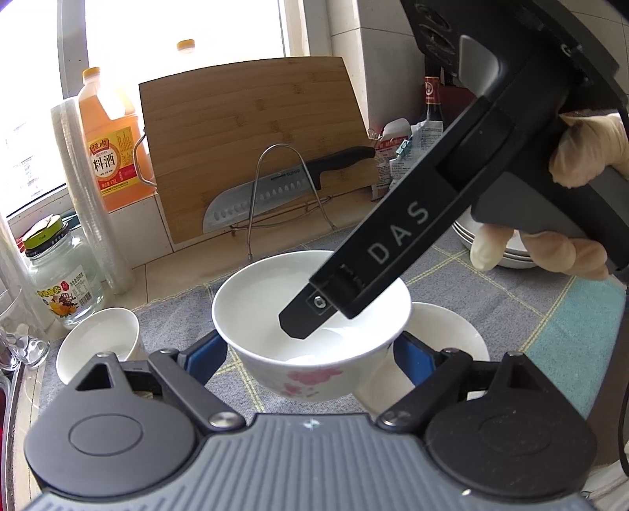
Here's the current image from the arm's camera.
In the comparison between the flowered bowl located at (301, 377) and the grey mat located at (491, 283), the closer to the camera is the flowered bowl.
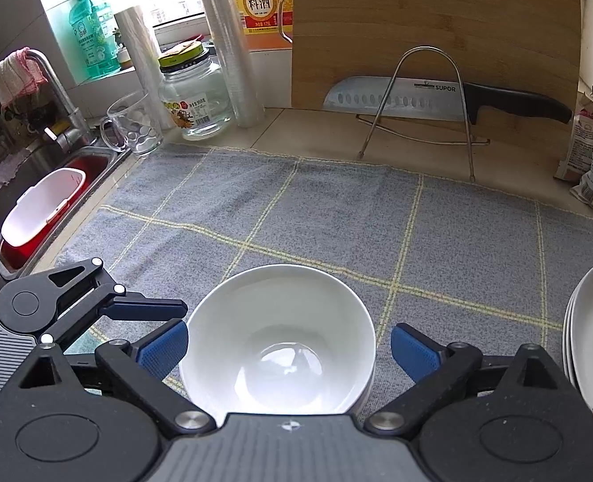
In the comparison between the top bowl located at (277, 343) and the jar located at (198, 95), the closer to the camera is the top bowl.
